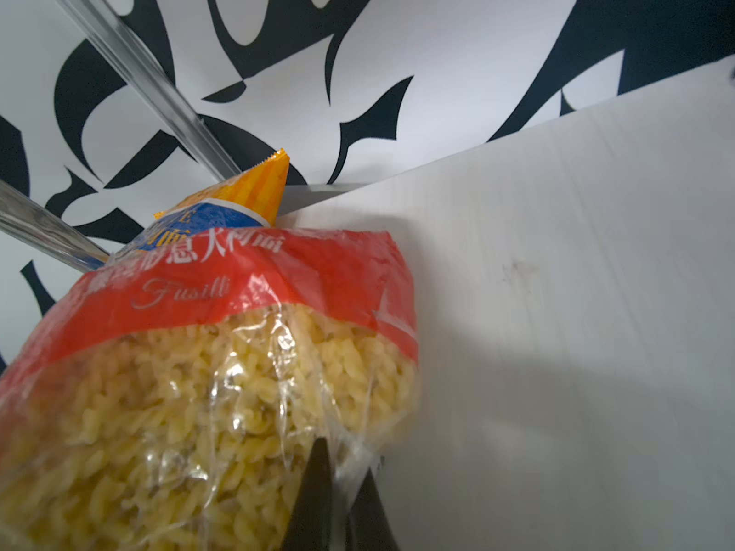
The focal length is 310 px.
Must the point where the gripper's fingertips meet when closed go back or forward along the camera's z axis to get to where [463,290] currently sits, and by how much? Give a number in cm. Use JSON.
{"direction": "forward", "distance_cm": 4.9}

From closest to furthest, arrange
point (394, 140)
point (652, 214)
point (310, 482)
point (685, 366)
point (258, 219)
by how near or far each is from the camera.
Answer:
point (310, 482) < point (685, 366) < point (652, 214) < point (258, 219) < point (394, 140)

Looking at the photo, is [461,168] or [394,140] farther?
[394,140]

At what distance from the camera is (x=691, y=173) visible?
13.0 centimetres

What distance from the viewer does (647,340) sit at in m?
0.105

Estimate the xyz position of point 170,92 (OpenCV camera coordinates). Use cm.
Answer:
(-26.2, -22.7, 39.7)

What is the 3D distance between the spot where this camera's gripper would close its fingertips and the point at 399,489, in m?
0.031

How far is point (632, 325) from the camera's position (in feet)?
0.358

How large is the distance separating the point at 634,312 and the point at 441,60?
0.683 feet

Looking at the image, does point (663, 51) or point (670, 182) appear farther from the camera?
point (663, 51)

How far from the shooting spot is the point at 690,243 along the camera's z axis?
11.6 centimetres

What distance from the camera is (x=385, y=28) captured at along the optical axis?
9.18 inches

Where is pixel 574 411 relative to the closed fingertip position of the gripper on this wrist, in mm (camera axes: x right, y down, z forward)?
(71, -11, 8)

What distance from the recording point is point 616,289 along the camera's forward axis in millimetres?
117

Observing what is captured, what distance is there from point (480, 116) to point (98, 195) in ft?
1.481

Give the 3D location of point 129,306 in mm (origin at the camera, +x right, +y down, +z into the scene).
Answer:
(-66, 8, 82)

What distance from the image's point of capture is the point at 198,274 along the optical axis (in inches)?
3.49

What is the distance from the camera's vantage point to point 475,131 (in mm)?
268

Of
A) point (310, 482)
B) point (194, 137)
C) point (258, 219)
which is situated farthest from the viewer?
point (194, 137)

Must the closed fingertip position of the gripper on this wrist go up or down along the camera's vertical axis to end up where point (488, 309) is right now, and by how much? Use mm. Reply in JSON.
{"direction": "up", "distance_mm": 38}

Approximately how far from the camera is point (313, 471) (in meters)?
0.068

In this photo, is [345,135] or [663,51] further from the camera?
[345,135]

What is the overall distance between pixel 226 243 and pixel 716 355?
0.149 metres

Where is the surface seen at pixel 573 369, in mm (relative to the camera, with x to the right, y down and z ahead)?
(69, 30, 109)

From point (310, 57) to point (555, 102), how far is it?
0.662 ft

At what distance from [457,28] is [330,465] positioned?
0.257 meters

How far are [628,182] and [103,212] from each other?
0.517m
